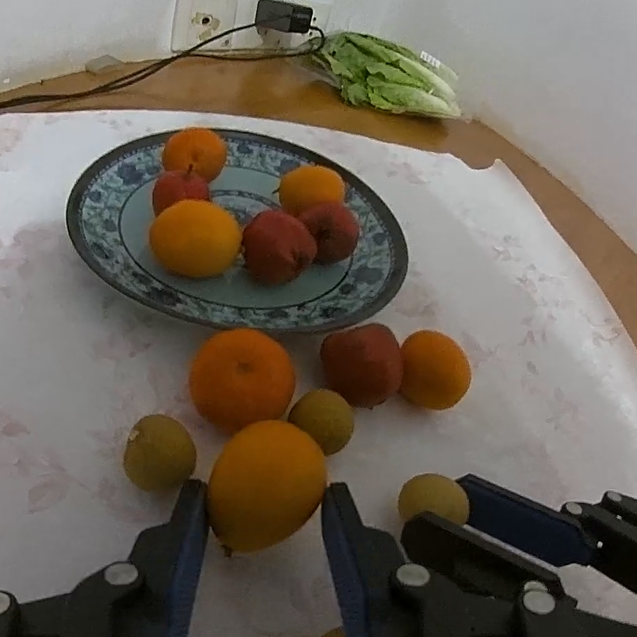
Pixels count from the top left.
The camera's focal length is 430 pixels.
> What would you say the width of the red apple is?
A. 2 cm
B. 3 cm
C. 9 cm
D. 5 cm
B
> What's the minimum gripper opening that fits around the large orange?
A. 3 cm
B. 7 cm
A
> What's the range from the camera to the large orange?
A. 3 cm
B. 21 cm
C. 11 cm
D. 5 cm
C
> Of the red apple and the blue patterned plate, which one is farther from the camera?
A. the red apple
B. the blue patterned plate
B
